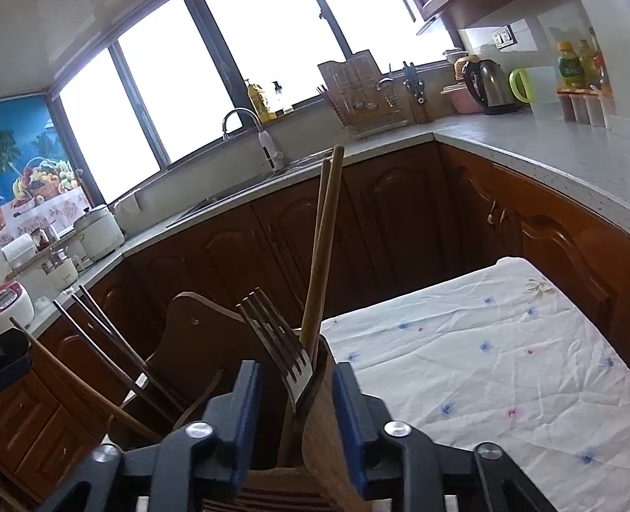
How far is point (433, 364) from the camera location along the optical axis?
0.281 meters

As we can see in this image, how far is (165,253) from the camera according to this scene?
1.280 m

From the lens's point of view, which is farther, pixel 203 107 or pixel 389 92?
pixel 203 107

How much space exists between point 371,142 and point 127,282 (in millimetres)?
1237

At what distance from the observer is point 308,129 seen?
5.049 ft

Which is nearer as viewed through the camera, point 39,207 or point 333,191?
point 333,191

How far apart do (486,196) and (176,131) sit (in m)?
1.802

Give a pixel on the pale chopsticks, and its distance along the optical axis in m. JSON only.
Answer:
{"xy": [322, 254], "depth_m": 0.140}

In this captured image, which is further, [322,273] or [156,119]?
[156,119]

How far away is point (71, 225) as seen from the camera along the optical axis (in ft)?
5.540

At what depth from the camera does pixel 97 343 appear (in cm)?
102.6

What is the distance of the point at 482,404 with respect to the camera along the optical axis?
0.219 metres

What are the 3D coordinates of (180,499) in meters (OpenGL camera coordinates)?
(-0.026, -0.047, -0.044)

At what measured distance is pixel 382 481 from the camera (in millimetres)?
59

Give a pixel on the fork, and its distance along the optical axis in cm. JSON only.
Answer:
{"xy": [278, 341], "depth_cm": 12.6}

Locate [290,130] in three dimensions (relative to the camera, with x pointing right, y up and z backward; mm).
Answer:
(-118, 652, -1550)

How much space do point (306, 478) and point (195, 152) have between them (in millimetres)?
1886

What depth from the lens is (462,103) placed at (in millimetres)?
1207

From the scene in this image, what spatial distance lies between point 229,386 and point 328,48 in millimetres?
1829
